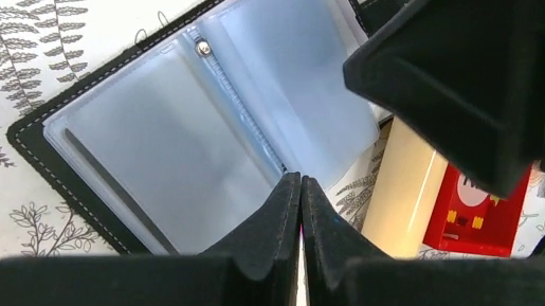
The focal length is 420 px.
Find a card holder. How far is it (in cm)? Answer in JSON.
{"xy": [170, 143], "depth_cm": 17.0}
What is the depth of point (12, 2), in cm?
14.7
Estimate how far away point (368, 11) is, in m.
0.213
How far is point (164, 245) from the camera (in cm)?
17.5
